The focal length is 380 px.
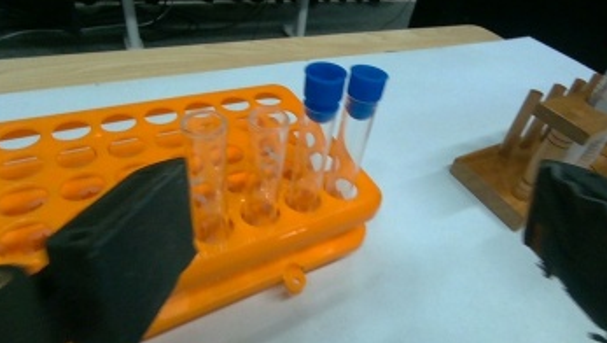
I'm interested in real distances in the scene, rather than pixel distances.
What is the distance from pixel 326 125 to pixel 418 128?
0.210 metres

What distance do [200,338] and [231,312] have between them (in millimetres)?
19

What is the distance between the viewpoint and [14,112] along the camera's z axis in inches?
11.07

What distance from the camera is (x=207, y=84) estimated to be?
13.58 inches

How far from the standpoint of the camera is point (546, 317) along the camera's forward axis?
0.693 ft

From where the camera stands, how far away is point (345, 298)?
205mm

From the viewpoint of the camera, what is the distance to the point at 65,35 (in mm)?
1644

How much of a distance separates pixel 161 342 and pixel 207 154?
99 millimetres

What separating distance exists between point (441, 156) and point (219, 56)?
0.266m

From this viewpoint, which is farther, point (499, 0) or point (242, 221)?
point (499, 0)

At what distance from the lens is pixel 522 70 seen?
470 millimetres

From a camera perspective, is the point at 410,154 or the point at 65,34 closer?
the point at 410,154

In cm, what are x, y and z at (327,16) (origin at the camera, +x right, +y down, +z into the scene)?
(14.6, -90.5, 219.5)

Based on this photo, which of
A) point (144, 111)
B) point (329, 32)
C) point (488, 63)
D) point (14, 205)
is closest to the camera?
point (14, 205)

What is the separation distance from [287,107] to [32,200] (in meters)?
0.143

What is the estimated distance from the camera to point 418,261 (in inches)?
9.05

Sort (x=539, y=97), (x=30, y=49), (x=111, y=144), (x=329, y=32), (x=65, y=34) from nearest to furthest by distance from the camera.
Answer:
(x=111, y=144)
(x=539, y=97)
(x=30, y=49)
(x=65, y=34)
(x=329, y=32)

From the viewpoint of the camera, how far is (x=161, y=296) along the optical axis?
78 mm

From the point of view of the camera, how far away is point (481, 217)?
26.5 centimetres

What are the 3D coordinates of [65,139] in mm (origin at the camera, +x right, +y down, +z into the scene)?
(-132, -18, 218)

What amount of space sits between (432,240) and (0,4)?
6.172 feet

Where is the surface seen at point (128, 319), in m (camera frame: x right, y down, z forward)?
(-0.030, 0.026, 0.068)

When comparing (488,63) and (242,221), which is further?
(488,63)
